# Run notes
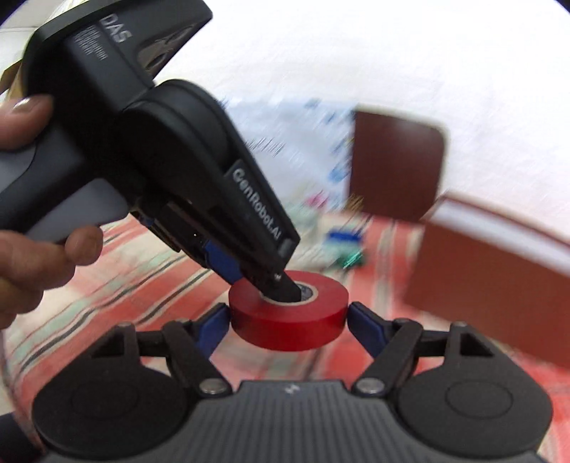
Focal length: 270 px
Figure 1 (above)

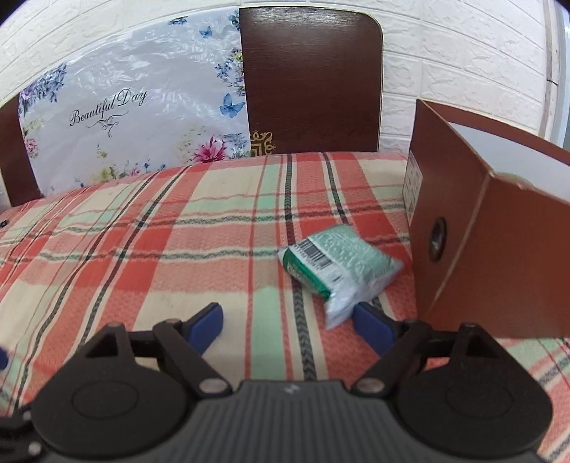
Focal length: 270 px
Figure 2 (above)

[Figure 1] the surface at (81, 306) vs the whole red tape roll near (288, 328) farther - The surface at (81, 306).
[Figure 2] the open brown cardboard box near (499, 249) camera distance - 90 mm.
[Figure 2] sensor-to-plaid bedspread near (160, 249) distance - 207 mm.
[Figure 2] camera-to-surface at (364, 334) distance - 125 mm.
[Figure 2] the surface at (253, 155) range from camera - 389 mm.
